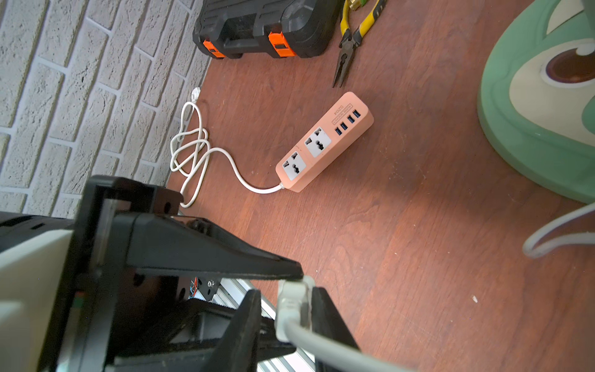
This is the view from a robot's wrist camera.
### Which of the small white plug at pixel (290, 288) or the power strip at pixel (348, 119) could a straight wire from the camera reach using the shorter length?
The small white plug

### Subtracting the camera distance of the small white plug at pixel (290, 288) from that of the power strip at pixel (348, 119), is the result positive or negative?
Positive

